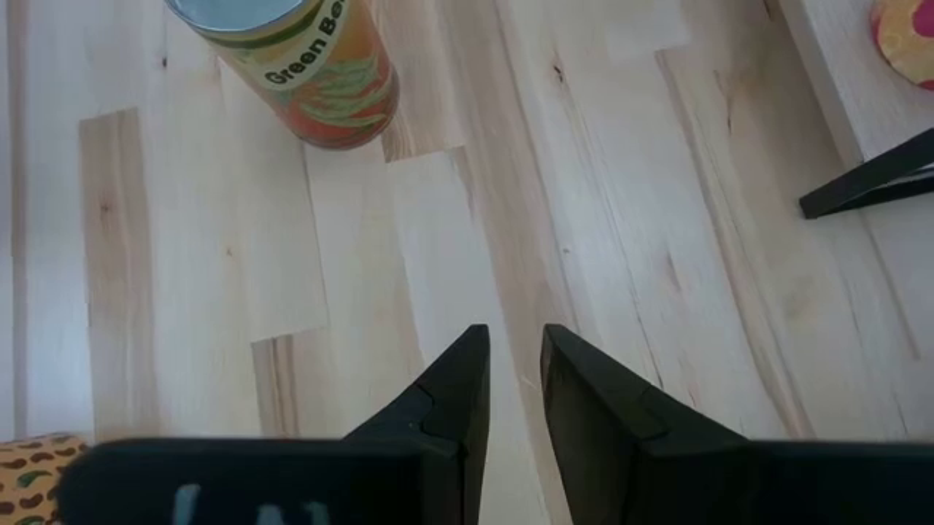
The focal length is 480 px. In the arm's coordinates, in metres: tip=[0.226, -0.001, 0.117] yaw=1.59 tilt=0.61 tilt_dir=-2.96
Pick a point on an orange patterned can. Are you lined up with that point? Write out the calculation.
Orange patterned can: pixel (302, 48)
Going straight down, the gripper lands at: (523, 367)
Gap right in the picture ≈ -0.080 m
Gap up in the picture ≈ 0.116 m
Picture right, in the arm's axes = (cos(yaw), sin(yaw)) = (cos(1.59), sin(1.59)) = (-0.019, 1.000)
Picture up, in the arm's axes = (-sin(yaw), cos(yaw)) = (-1.000, -0.019)
Move = gap right * picture right + gap up * picture up = -0.080 * (-0.019, 1.000) + 0.116 * (-1.000, -0.019) = (-0.114, -0.082) m
New position = tip + move = (0.226, -0.001) + (-0.114, -0.082) = (0.112, -0.083) m
Distance to move = sqrt((-0.114)^2 + (-0.082)^2) = 0.140 m
Lined up (within 0.02 m)? 0.140 >= 0.02, so no
